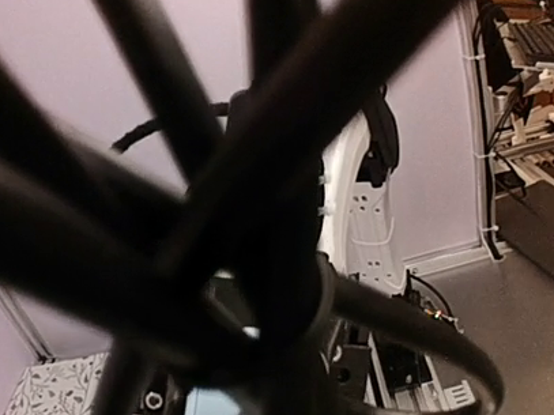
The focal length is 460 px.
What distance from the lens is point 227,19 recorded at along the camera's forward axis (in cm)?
69.5

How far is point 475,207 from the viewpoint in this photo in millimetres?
863

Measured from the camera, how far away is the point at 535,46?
2.187ft

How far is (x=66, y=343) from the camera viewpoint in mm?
981

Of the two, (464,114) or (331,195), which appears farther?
(464,114)

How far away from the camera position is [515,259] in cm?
82.3

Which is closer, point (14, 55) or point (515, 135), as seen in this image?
point (14, 55)

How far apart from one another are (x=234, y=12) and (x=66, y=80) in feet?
0.999

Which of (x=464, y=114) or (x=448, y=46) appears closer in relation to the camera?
(x=448, y=46)

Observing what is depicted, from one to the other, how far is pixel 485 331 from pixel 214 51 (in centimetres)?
63.1

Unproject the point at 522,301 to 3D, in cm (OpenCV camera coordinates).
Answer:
(42.7, 15.6, 72.1)

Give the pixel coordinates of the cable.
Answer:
[267, 257]

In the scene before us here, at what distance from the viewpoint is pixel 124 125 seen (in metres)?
0.756

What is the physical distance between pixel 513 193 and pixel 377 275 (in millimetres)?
597

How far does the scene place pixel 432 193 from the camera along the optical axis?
2.786 feet

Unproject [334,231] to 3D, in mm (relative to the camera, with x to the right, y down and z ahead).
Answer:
(44, 19, 357)

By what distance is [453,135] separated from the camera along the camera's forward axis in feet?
2.613

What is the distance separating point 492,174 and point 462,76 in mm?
193
